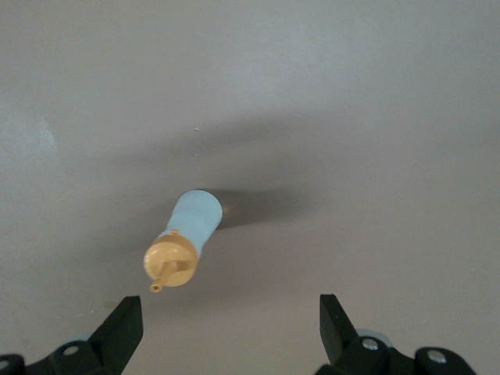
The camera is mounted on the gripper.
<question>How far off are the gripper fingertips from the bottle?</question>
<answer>6.5 inches</answer>
